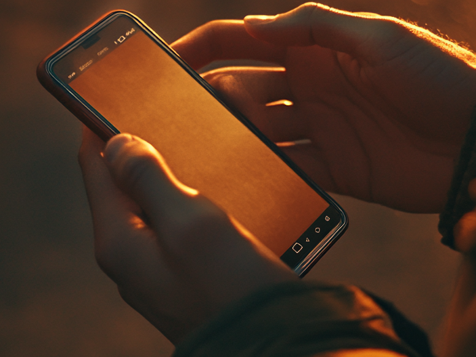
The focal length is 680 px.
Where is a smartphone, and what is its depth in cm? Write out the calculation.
Pixel: (190, 135)
Edges: (72, 40), (332, 244)
Size in pixels = √((332 - 72)² + (244 - 40)²) = 330 px
True size ≈ 13.2 cm
Depth = focal length × true size / size in pixels = 680 × 13.2 / 330 = 27.2 cm
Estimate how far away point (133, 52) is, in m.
0.282
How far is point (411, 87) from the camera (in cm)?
27.1
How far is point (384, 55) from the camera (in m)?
0.270
